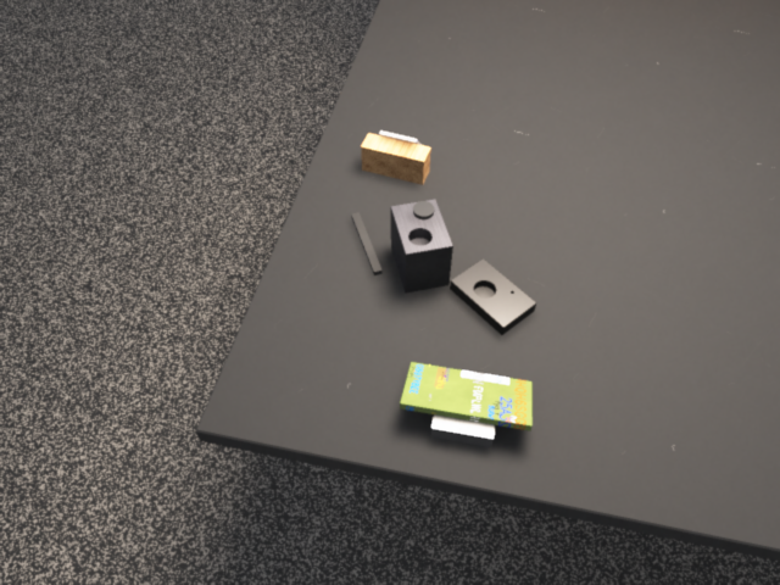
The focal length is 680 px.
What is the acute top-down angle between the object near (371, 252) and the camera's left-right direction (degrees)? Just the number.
72
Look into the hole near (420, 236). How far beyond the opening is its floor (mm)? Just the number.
19
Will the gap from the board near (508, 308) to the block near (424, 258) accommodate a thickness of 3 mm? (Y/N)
Y.
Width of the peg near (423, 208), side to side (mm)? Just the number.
28
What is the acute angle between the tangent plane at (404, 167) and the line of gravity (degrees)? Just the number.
0
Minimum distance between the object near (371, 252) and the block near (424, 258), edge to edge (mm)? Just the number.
23
